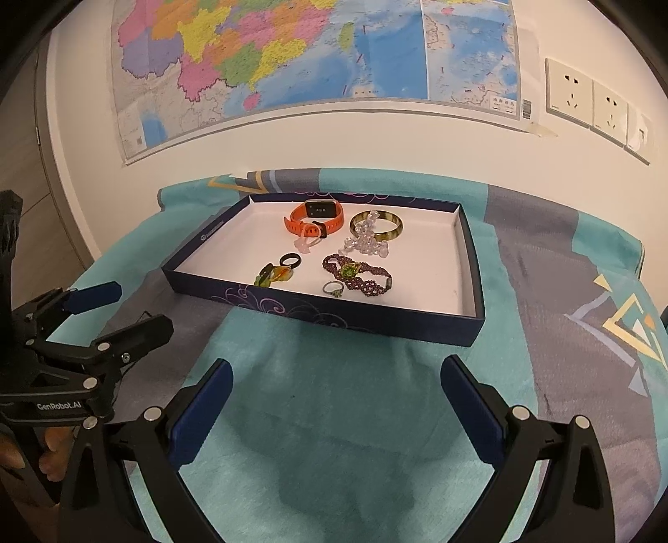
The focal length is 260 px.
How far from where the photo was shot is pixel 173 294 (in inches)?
9.50

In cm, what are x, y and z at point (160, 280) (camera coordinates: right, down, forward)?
(-21.5, -1.1, 26.2)

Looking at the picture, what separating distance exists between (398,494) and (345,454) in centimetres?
3.8

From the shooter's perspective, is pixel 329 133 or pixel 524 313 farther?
pixel 329 133

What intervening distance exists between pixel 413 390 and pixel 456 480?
6.5 cm

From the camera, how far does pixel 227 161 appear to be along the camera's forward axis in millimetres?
418

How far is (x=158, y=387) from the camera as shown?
0.16m

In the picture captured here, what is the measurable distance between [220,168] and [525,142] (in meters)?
0.53

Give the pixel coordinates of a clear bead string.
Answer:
(365,244)

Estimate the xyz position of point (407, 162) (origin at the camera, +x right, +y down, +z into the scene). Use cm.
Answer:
(10.5, -18.4, 33.1)

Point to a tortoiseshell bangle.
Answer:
(390, 228)

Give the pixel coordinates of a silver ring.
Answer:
(334, 288)

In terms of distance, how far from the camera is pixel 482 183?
30.3 centimetres

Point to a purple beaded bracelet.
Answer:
(360, 275)

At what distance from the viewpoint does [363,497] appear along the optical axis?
0.10 m

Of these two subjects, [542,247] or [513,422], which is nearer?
[513,422]

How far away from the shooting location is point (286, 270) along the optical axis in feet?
0.78

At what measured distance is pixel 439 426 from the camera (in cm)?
12.7

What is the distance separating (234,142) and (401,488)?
0.52 m

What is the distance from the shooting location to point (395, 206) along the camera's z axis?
0.30m

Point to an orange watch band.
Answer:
(313, 216)

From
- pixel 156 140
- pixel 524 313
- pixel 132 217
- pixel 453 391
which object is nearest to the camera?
pixel 453 391

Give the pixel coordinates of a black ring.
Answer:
[290, 261]
